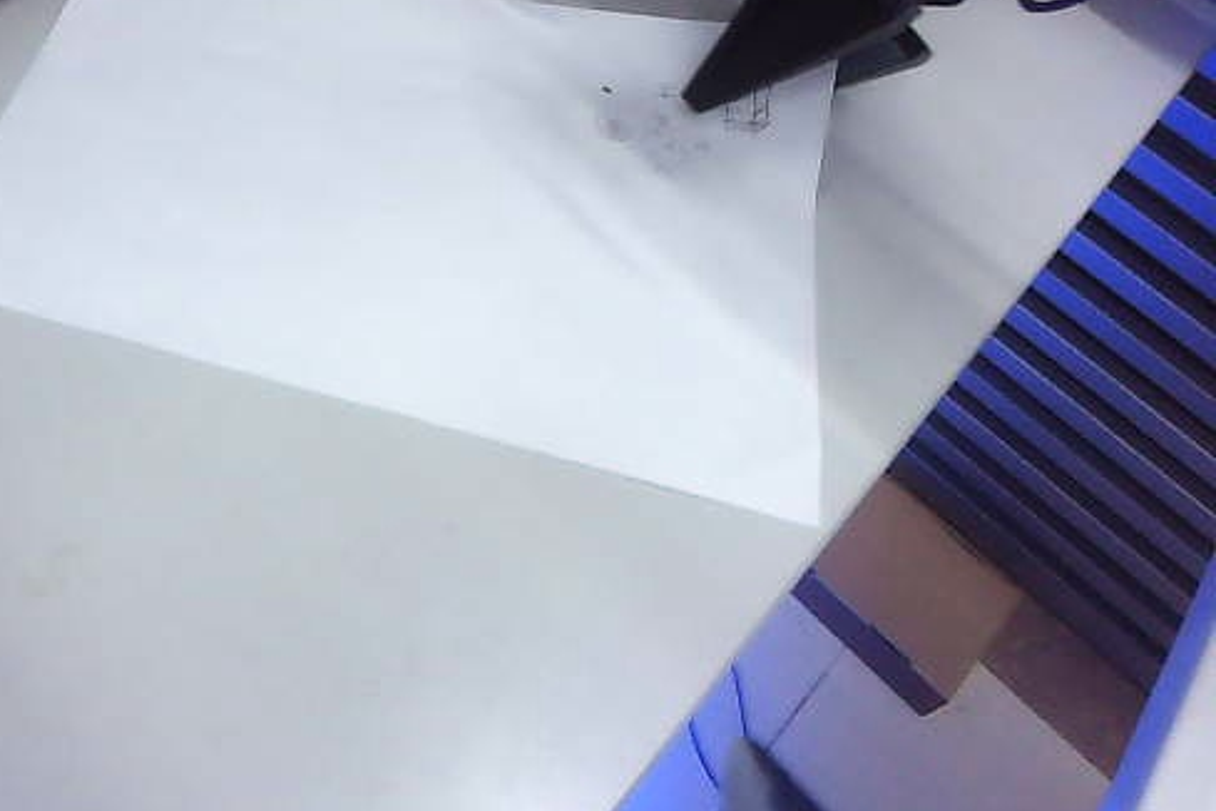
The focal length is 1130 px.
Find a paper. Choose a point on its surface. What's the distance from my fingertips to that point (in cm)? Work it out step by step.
Where the fingertips would meet: pixel (330, 754), depth ~ 9.5 cm
Paper: pixel (399, 200), depth ~ 40.2 cm
Ahead = object depth - fingertip depth = 40.2 - 9.5 = 30.7 cm
Right of the fingertips ~ -0.6 cm
Down from the fingertips ~ -7.4 cm
Straight-line distance = sqrt(ahead**2 + right**2 + down**2) = sqrt(30.7**2 + (-0.6)**2 + (-7.4)**2) = 31.6 cm
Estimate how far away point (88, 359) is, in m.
0.341
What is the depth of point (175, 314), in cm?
35.6
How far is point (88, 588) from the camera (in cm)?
30.4
